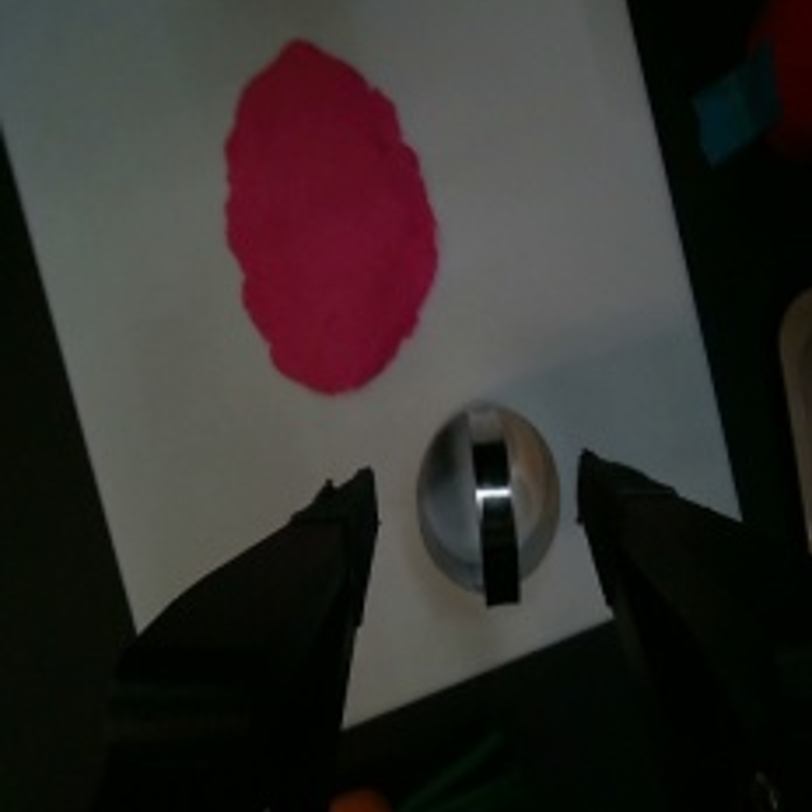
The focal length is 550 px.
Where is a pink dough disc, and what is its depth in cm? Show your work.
Position in the image: (330, 225)
Endpoints: (228, 239), (425, 190)
Size in the image = √((425 - 228)² + (239 - 190)²) = 203 px
Actual size ≈ 8.8 cm
Depth = focal length × actual size / size in the image = 550 × 8.8 / 203 = 23.8 cm
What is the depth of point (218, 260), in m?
0.241
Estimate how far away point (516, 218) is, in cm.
24.3
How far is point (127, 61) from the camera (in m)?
0.236
